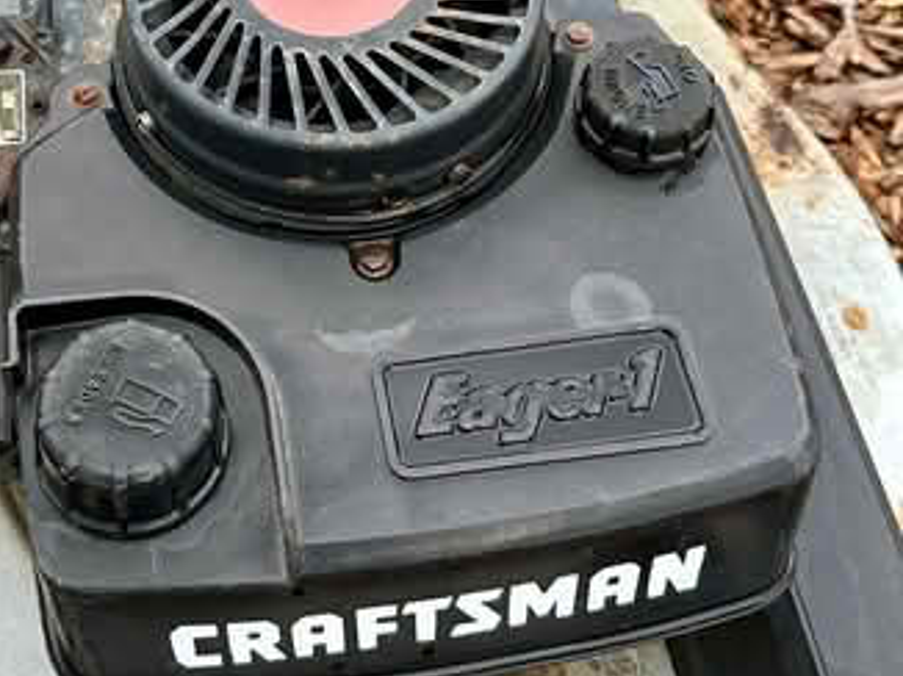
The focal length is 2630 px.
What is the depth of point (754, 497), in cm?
86.2
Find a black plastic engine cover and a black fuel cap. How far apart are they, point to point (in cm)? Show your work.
Black plastic engine cover: pixel (414, 408), depth ~ 87.2 cm
Black fuel cap: pixel (131, 428), depth ~ 84.0 cm
Gap in the image plane ~ 9.2 cm
Depth gap = 87.2 - 84.0 = 3.2 cm
Distance = sqrt(gap in the image plane**2 + depth gap**2) = sqrt(9.2**2 + 3.2**2) = 9.7 cm
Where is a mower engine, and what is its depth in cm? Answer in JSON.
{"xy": [367, 270], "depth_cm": 90.3}
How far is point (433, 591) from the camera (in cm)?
86.2
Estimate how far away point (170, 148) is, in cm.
92.0
